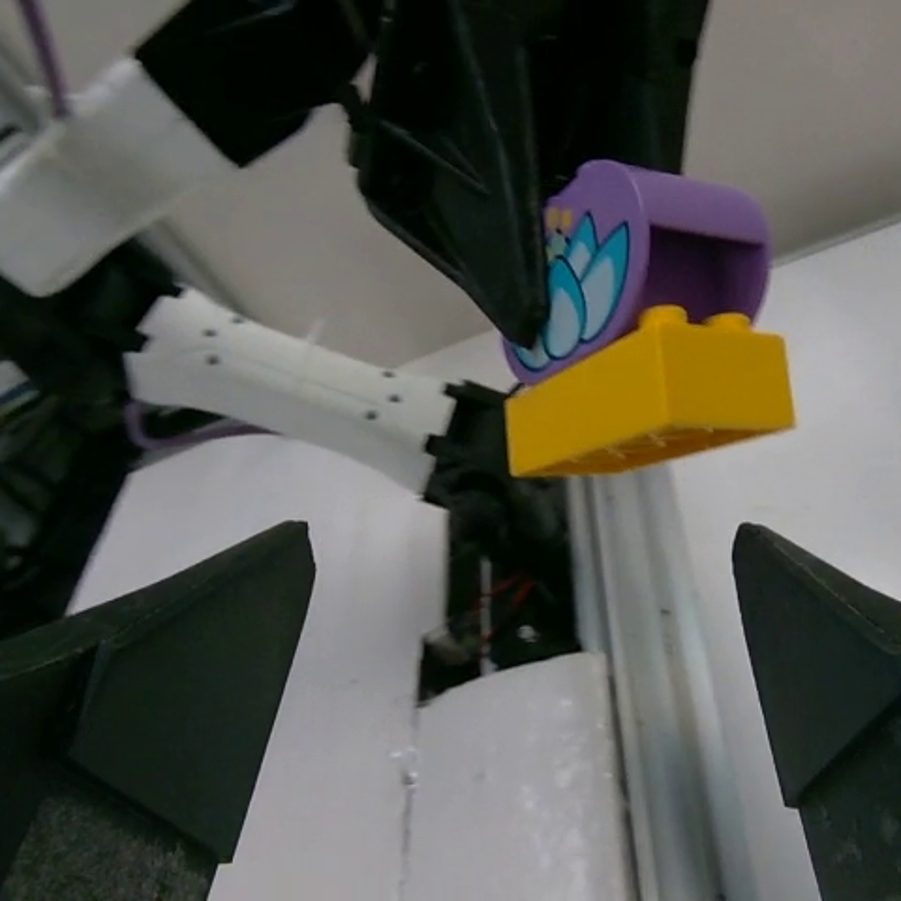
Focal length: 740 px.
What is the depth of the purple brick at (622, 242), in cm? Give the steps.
Physical size ≈ 3.3 cm
Edges: (600, 160), (642, 312)
Size in the image = √((642 - 600)² + (312 - 160)²) = 158 px
Depth = focal length × physical size / size in the image = 740 × 3.3 / 158 = 15.5 cm
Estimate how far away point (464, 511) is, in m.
0.49
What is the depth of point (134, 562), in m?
0.80
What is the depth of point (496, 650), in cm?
52.9
